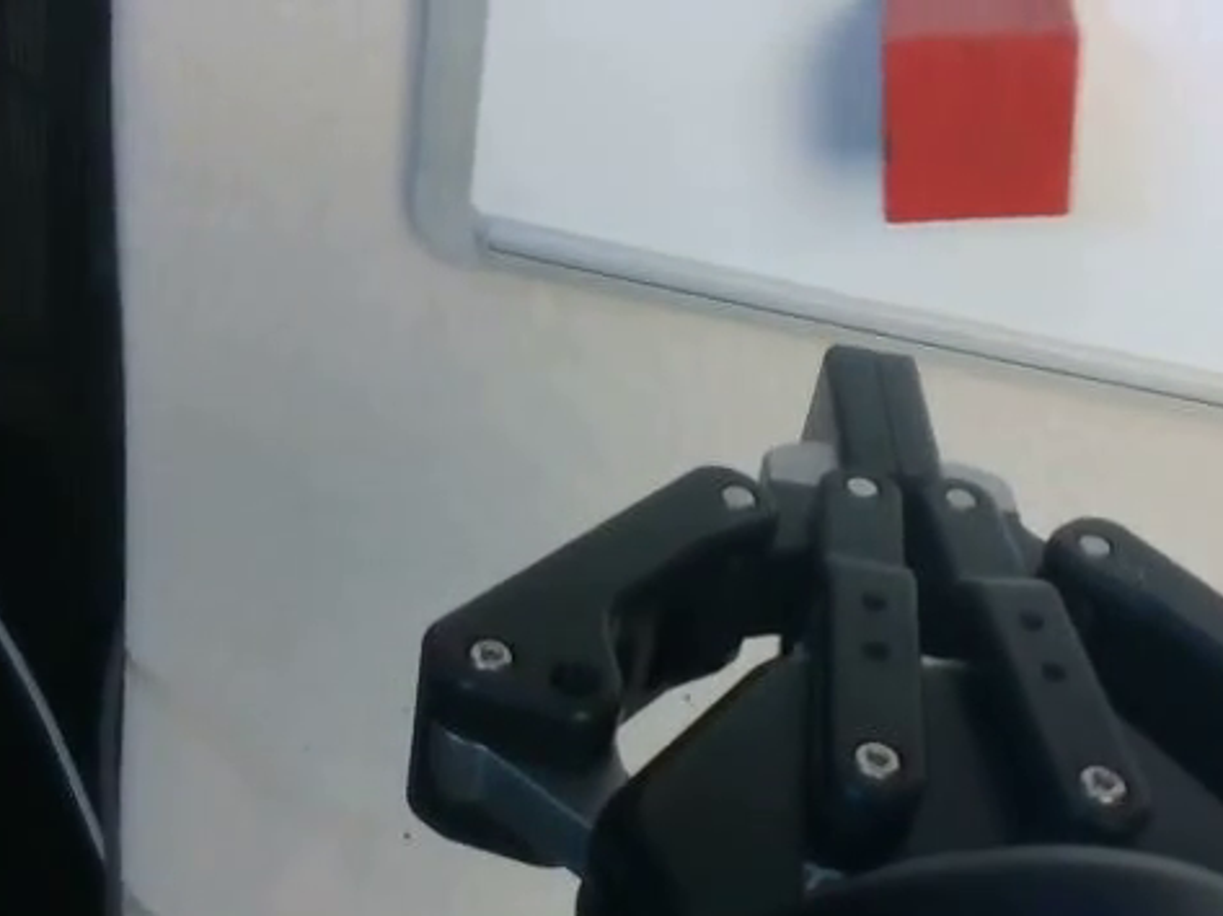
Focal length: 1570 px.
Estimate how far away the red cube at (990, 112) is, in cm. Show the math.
Physical size ≈ 4.8 cm
Endpoints: (882, 112), (1074, 112)
Size in the image = 1074 − 882 = 192 px
Depth = focal length × physical size / size in the image = 1570 × 4.8 / 192 = 39.2 cm
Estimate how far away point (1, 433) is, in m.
1.385
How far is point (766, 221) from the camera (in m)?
0.486
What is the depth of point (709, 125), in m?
0.470
